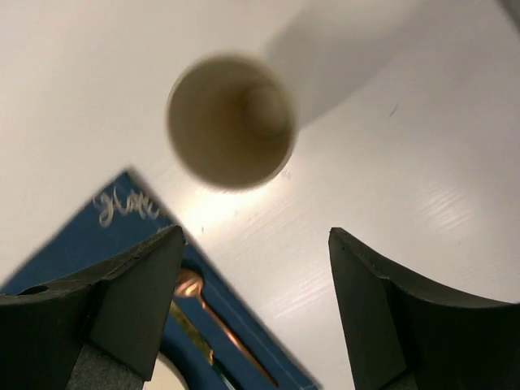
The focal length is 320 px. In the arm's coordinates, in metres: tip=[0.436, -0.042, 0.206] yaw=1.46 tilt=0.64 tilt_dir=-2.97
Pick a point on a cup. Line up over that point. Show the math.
Cup: pixel (231, 121)
Going straight down, the gripper lands at: (300, 164)
Gap right in the picture ≈ -0.061 m
Gap up in the picture ≈ 0.044 m
Picture right, in the arm's axes = (cos(yaw), sin(yaw)) = (cos(1.46), sin(1.46)) = (0.111, 0.994)
Picture up, in the arm's axes = (-sin(yaw), cos(yaw)) = (-0.994, 0.111)
Move = gap right · picture right + gap up · picture up = -0.061 · (0.111, 0.994) + 0.044 · (-0.994, 0.111) = (-0.051, -0.056) m
Target = tip + move = (0.436, -0.042) + (-0.051, -0.056) = (0.385, -0.098) m
Distance to move = √((-0.051)² + (-0.056)²) = 0.076 m
Lined up before the move (within 0.02 m)? 0.076 ≥ 0.02, so no
